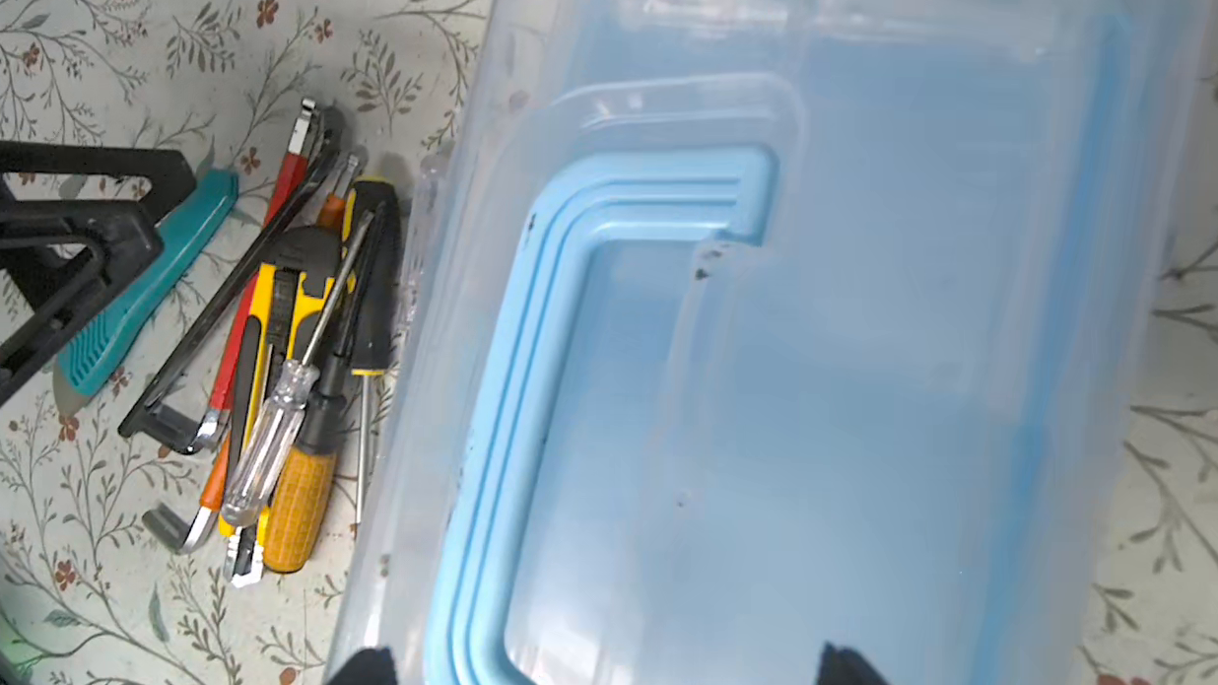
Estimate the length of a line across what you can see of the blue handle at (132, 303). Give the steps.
True span ≈ 14.5 cm
Opposite edges: (70, 386), (231, 172)
Apparent span = sqrt((231 - 70)^2 + (386 - 172)^2) = 268 px
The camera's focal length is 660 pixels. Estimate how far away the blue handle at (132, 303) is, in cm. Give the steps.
Depth = focal length * true span / apparent span = 660 * 14.5 / 268 = 35.7 cm
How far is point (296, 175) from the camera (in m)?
0.336
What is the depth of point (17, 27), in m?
0.450
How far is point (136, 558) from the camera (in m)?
0.351
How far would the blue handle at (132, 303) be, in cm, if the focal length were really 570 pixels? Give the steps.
Depth = focal length * true span / apparent span = 570 * 14.5 / 268 = 30.8 cm
